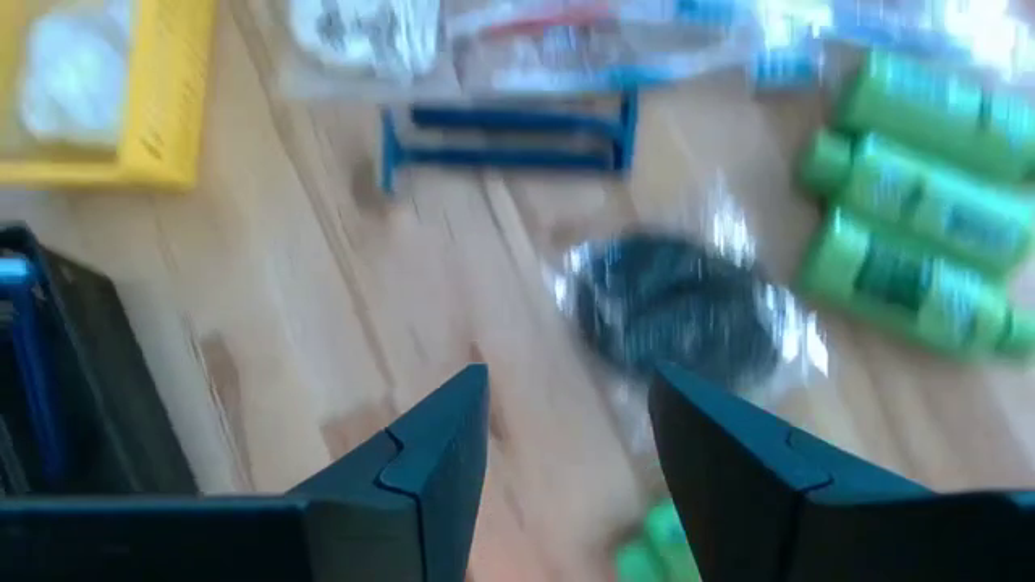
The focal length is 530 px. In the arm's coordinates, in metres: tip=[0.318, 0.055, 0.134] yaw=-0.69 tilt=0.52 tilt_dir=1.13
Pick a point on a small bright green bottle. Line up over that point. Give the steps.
Small bright green bottle: pixel (967, 217)
Spot straight below the gripper: (591, 372)
Gap right in the picture ≈ 0.156 m
Gap up in the picture ≈ 0.064 m
Picture right, in the arm's axes = (cos(yaw), sin(yaw)) = (cos(-0.69), sin(-0.69)) = (0.771, -0.637)
Picture up, in the arm's axes = (-sin(yaw), cos(yaw)) = (0.637, 0.771)
Move = gap right * picture right + gap up * picture up = 0.156 * (0.771, -0.637) + 0.064 * (0.637, 0.771) = (0.161, -0.050) m
New position = tip + move = (0.318, 0.055) + (0.161, -0.050) = (0.479, 0.005) m
Distance to move = sqrt(0.161^2 + (-0.050)^2) = 0.169 m
Lined up to begin with (within 0.02 m)? 0.169 >= 0.02, so no
